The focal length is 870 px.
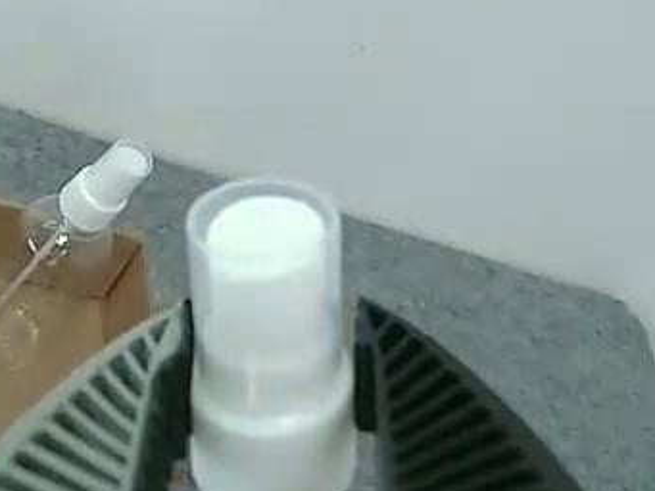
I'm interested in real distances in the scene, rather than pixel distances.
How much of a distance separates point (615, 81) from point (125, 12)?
0.324 meters

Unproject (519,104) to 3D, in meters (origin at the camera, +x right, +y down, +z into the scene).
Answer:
(0.130, -0.096, 0.589)

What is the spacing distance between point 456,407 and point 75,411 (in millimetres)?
46

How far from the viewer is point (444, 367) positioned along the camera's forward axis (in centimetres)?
11.4

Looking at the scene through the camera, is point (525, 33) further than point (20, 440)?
Yes

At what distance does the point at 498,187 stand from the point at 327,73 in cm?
17.0

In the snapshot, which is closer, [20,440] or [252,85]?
[20,440]

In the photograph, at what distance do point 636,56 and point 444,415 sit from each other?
52.6 centimetres

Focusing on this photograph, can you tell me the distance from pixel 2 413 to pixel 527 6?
14.88 inches

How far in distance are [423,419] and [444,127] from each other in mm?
501

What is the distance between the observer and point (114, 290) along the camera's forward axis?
452 mm

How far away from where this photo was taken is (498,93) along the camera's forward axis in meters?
0.579

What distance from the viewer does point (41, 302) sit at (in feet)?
1.406

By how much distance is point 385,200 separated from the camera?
63.5cm

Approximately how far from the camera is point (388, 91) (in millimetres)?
564

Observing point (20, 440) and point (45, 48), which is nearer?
point (20, 440)

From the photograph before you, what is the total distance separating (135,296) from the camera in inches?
17.39

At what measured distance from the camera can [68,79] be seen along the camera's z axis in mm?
520

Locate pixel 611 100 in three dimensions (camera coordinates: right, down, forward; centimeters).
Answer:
(19.5, -10.0, 59.8)

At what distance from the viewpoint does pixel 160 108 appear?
549mm

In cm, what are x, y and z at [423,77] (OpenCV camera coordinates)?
(6.2, -10.9, 56.0)
